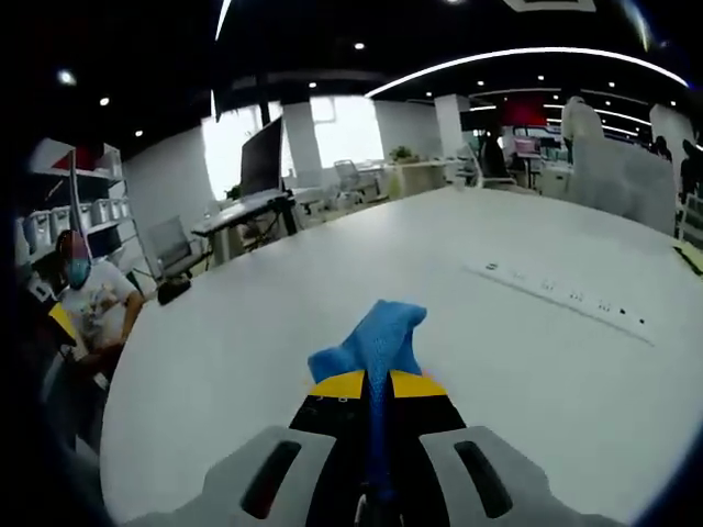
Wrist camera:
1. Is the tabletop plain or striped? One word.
Plain
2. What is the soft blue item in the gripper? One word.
Cloth
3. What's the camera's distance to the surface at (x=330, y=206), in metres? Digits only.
4.36
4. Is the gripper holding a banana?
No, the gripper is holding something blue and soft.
